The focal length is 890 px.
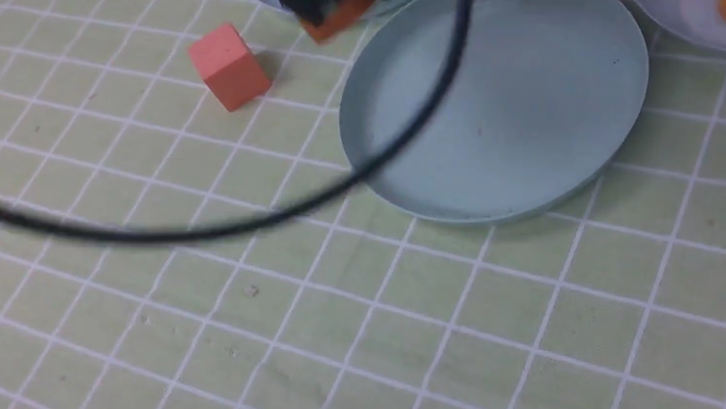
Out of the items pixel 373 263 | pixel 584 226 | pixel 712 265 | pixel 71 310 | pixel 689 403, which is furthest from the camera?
pixel 71 310

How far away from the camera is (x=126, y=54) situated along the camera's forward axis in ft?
2.267

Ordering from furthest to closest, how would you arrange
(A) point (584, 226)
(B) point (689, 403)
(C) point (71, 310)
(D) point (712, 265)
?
(C) point (71, 310) → (A) point (584, 226) → (D) point (712, 265) → (B) point (689, 403)

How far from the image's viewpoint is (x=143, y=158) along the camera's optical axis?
24.57 inches

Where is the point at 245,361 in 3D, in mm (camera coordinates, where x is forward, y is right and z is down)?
(505, -66, 89)

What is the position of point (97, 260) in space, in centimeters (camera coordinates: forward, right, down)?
(58.7, -16.9, 3.6)

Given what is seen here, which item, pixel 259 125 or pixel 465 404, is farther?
pixel 259 125

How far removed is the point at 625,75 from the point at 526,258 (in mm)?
125

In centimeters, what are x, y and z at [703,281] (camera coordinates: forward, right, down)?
(43.2, 17.1, 3.8)

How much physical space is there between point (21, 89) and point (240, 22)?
0.183m

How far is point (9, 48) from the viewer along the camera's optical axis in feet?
2.445

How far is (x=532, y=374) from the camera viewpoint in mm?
439

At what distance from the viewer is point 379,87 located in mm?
575

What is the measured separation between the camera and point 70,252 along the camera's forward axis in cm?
59.9

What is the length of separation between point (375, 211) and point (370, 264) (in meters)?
0.036

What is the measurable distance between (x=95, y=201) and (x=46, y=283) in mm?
64

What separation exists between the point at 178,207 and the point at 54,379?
0.128 meters

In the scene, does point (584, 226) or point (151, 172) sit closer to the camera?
point (584, 226)

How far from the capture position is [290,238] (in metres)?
0.541

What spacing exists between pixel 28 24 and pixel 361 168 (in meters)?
0.365

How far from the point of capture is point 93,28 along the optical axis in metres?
0.722

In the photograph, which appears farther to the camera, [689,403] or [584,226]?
[584,226]

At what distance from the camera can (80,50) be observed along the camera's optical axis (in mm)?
712
